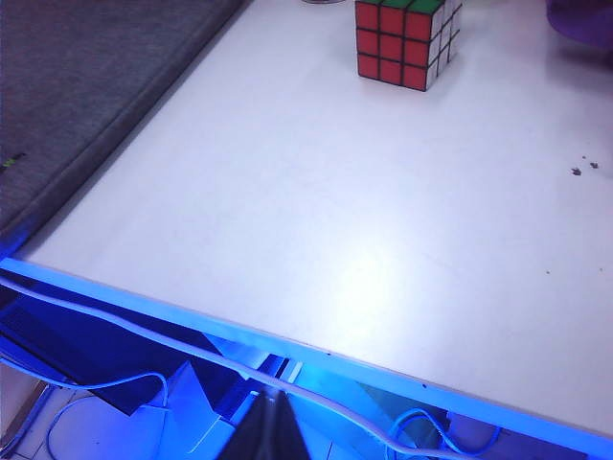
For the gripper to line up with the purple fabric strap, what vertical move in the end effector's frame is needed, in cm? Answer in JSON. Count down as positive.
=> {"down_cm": -5.0}
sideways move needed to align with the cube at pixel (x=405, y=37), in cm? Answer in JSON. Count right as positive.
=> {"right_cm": 6.8}
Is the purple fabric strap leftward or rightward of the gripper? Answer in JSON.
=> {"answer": "right"}
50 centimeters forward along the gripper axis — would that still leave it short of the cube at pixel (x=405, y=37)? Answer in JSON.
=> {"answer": false}
